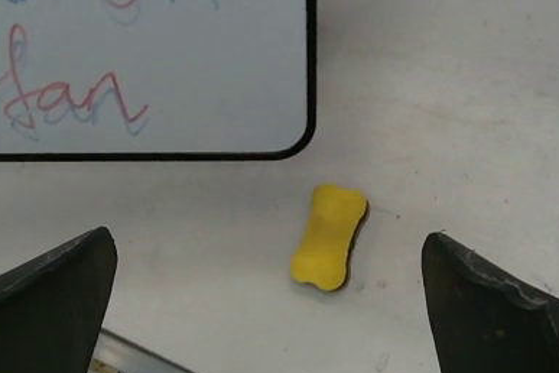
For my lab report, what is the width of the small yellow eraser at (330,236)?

around 3.6 centimeters

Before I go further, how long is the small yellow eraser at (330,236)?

around 7.0 centimeters

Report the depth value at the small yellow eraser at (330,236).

around 39.1 centimeters

